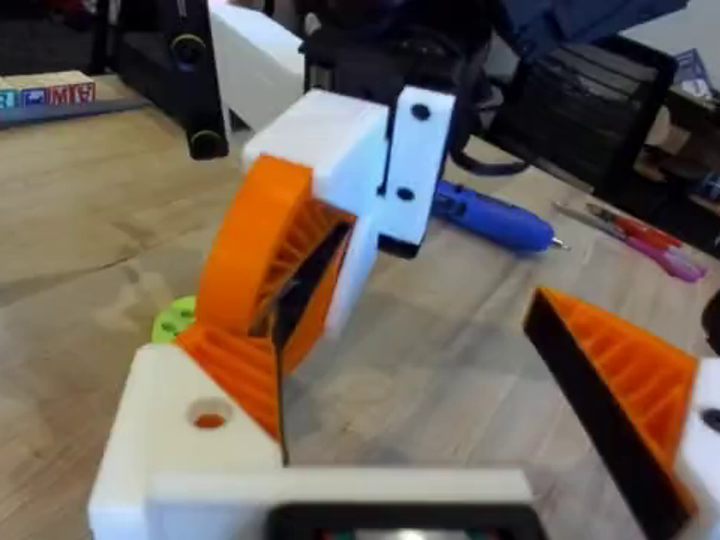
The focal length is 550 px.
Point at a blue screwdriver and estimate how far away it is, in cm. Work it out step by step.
Location: (488, 216)
Opposite edges: (493, 240), (509, 204)
Apparent size = √((509 − 493)² + (240 − 204)²) = 39 px
Actual size ≈ 4.3 cm
Depth = focal length × actual size ÷ apparent size = 550 × 4.3 ÷ 39 = 60.6 cm
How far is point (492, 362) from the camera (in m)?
0.456
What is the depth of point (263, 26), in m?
0.266
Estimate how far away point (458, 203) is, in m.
0.616
